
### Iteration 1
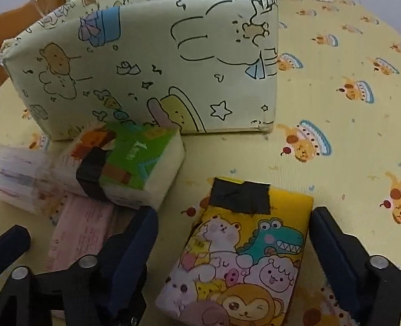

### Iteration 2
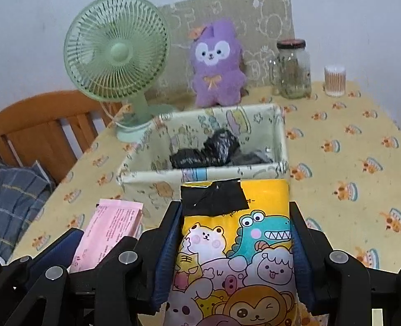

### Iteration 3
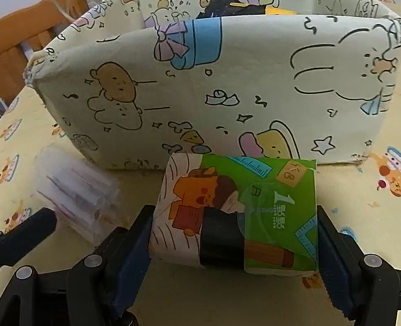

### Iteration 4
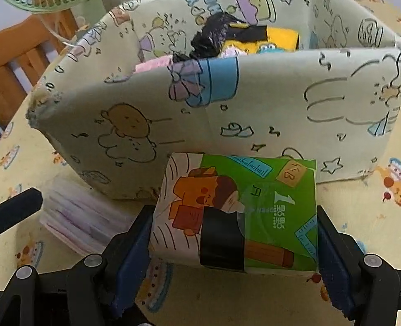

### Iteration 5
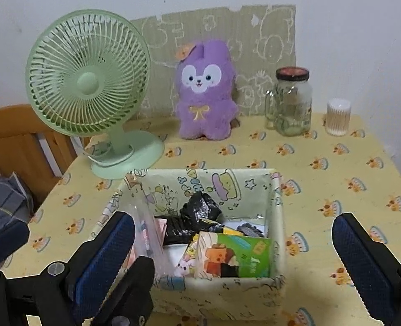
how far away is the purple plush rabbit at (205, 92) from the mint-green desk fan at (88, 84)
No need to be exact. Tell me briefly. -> The distance is about 0.25 m.
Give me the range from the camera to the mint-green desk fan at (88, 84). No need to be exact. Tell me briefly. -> 0.35 m or so.
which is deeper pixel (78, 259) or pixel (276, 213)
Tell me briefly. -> That would be pixel (276, 213).
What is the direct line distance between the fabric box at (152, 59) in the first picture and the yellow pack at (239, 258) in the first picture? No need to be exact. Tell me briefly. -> About 0.11 m, straight-line.
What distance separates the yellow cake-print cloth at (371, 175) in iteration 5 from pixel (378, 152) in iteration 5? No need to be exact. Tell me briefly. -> Around 0.09 m, point to point.
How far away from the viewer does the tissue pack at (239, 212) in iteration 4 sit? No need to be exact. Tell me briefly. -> I'd say 0.10 m.
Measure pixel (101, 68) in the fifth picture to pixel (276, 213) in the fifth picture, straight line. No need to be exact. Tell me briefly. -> It's about 0.32 m.
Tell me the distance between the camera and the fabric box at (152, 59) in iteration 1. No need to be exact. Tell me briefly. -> I'd say 0.13 m.
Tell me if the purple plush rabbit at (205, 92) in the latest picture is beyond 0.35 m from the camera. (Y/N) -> Y
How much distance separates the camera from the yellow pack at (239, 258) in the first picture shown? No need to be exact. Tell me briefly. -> Roughly 0.10 m from the viewpoint.
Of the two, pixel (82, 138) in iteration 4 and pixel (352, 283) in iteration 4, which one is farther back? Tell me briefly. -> It's pixel (82, 138) in iteration 4.
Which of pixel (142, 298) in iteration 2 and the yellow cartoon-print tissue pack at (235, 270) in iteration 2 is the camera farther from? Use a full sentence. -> The yellow cartoon-print tissue pack at (235, 270) in iteration 2 is more distant.
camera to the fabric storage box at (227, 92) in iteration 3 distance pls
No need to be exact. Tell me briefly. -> The depth is 0.11 m.
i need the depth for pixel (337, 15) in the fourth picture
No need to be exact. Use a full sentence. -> The camera is 0.14 m from pixel (337, 15) in the fourth picture.
